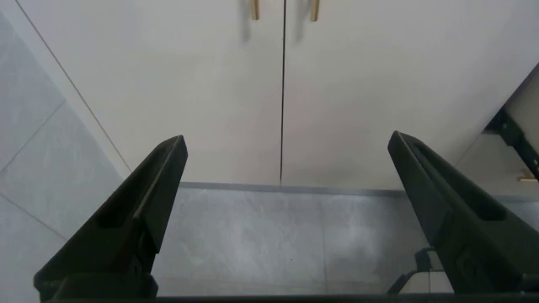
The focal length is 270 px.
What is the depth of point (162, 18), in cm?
41.5
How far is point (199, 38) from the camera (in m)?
0.439
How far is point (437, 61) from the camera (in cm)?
45.4
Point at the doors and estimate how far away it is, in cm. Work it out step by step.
Pixel: (354, 93)
Edge pixels: (285, 94), (510, 94)
Size in pixels = 510 - 285 = 225 px
True size ≈ 41.6 cm
Distance = focal length · true size / size in pixels = 270 · 41.6 / 225 = 49.9 cm
